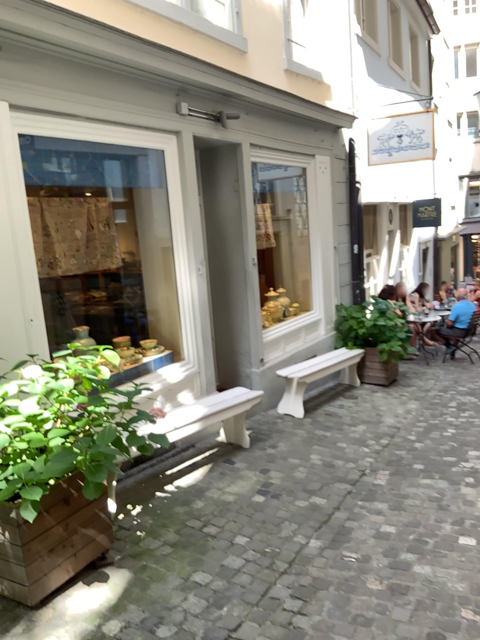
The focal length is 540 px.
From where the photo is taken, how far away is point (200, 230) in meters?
4.75

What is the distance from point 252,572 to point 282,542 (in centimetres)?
35

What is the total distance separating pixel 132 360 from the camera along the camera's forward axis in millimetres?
4309

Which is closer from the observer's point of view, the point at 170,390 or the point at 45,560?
the point at 45,560

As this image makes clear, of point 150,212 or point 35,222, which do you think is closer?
point 35,222

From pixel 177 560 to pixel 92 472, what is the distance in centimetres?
92

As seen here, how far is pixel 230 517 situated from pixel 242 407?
42.4 inches

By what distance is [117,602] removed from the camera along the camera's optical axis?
8.03 ft

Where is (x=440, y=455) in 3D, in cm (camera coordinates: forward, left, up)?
(433, -160, -110)

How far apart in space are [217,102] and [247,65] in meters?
0.48

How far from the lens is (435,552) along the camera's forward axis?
2.85 metres

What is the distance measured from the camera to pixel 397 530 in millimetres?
3121

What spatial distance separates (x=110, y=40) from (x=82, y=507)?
281 centimetres

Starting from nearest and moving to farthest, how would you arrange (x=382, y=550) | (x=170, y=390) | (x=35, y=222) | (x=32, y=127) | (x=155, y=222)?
(x=382, y=550)
(x=32, y=127)
(x=35, y=222)
(x=170, y=390)
(x=155, y=222)

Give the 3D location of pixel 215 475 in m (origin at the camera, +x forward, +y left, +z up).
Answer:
(3.94, 0.19, -1.15)

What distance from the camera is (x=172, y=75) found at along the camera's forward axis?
13.2 feet

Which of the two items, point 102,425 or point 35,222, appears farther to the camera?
point 35,222

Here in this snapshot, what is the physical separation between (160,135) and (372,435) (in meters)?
3.16

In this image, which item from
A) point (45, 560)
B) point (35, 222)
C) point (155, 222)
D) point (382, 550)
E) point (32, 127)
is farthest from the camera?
point (155, 222)

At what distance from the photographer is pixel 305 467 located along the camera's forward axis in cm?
414

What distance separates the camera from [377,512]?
336 centimetres

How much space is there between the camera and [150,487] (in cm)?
375

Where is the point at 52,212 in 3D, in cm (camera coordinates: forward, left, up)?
(393, 138, 77)
